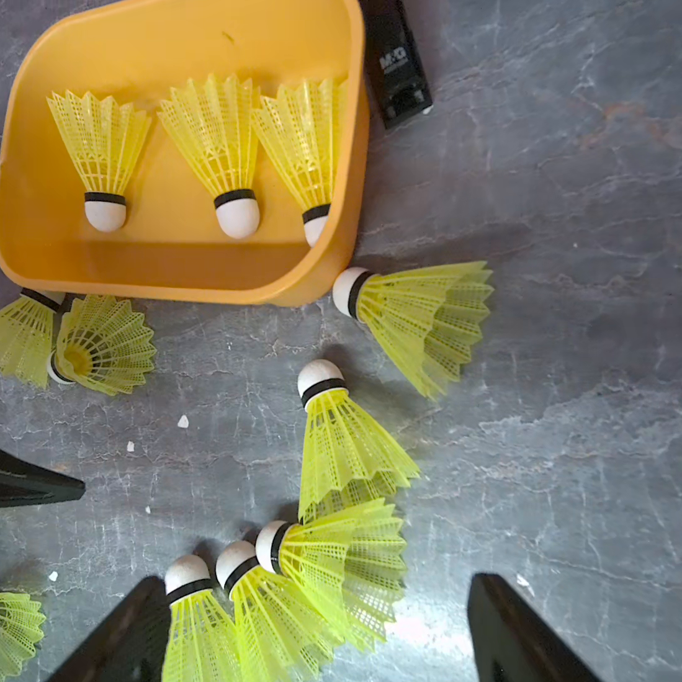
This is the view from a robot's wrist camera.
> How far left/right must the TCP travel to sit in line with the yellow-green shuttlecock at (421, 308)?
1) left 4.5 cm
2) right 4.5 cm
2
> The yellow-green shuttlecock at (421, 308) - up or down from the tool axis in the wrist image?
1) down
2) up
2
> i need the depth for the yellow-green shuttlecock at (421, 308)
1) 18.5 cm
2) 10.1 cm
1
